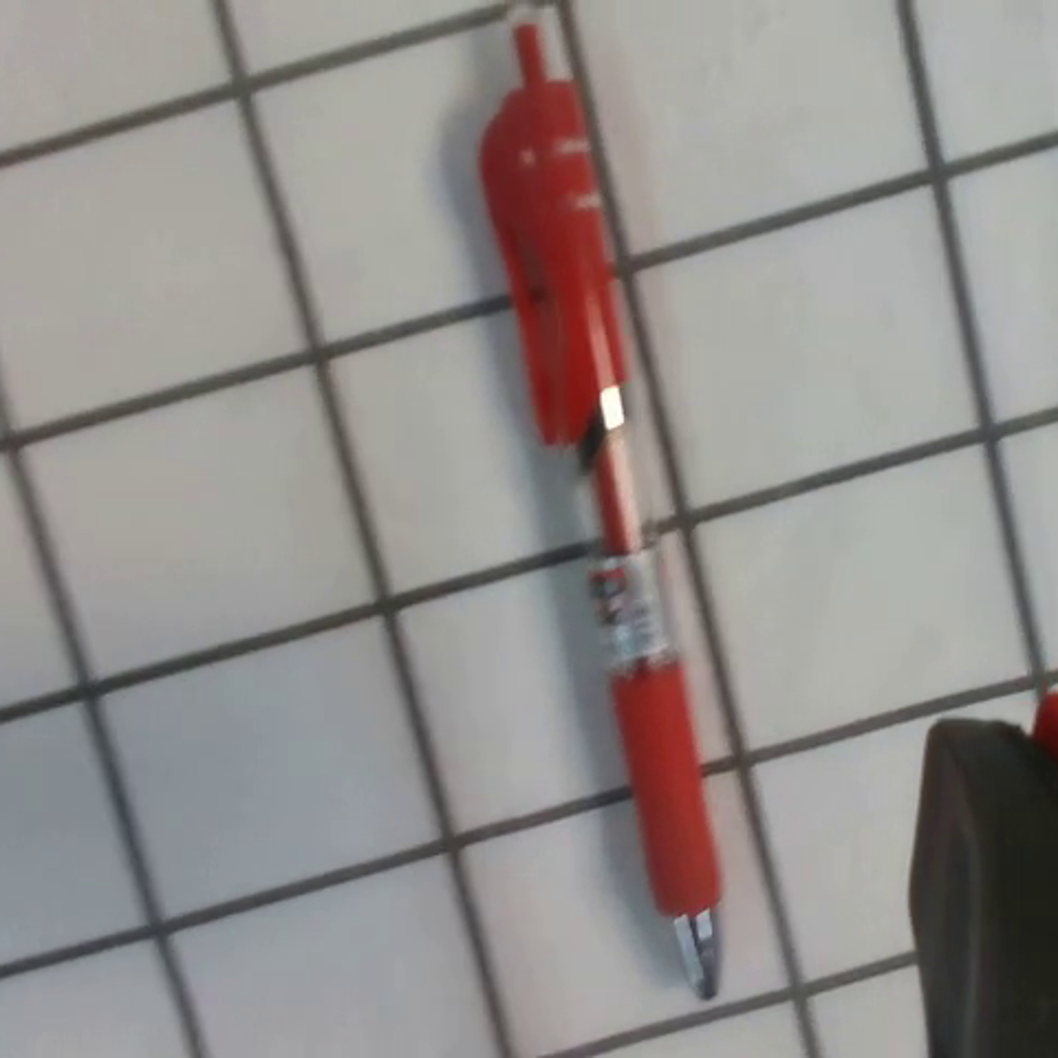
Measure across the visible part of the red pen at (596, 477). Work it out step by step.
Real size ≈ 14.6 cm
Edge pixels: (521, 89), (697, 992)
Size in the image = sqrt((697 - 521)^2 + (992 - 89)^2) = 920 px
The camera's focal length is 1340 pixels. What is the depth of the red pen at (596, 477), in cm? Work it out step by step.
Depth = focal length * real size / size in the image = 1340 * 14.6 / 920 = 21.3 cm
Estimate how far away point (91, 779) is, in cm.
22.3
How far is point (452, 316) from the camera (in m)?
0.215
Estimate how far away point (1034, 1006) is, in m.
0.068
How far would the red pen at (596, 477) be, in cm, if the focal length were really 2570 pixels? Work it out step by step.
Depth = focal length * real size / size in the image = 2570 * 14.6 / 920 = 40.8 cm
